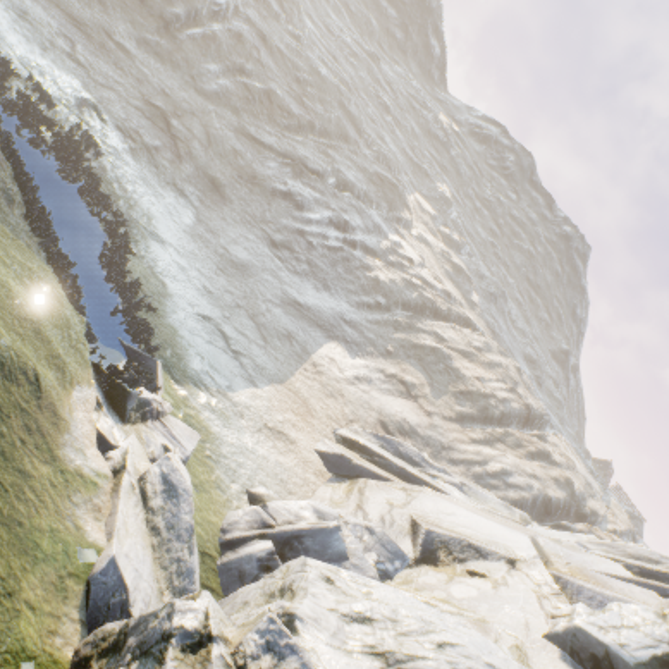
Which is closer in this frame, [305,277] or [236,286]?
[236,286]

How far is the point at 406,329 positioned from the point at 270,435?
61.9 feet

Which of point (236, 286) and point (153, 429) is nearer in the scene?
point (153, 429)

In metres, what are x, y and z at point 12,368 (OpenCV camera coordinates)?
(-4.54, 0.48, 7.94)

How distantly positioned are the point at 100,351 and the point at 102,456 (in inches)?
150

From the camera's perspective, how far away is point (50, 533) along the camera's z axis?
734 cm

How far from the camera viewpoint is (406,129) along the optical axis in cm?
7328

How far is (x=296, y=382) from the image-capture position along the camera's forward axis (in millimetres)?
23039

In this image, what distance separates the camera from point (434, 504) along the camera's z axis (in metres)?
19.1

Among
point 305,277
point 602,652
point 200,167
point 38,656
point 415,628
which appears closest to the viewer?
point 38,656

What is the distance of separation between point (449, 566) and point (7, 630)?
38.8ft

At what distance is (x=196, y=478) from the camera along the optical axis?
13156mm

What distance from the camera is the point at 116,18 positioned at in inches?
1112

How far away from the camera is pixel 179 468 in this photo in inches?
437

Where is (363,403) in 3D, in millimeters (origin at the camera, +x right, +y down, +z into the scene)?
(1445, 3285, 26373)

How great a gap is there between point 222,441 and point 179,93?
21.9 m

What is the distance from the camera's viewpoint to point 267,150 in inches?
1393

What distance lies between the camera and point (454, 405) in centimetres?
3356

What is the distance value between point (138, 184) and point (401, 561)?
17.1 metres

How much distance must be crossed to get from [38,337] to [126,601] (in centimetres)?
449

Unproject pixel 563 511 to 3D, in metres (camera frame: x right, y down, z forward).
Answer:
(13.99, 10.78, 33.24)

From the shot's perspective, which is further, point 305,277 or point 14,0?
point 305,277

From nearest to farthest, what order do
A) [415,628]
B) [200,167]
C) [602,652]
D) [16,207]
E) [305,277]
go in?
[415,628] < [602,652] < [16,207] < [200,167] < [305,277]
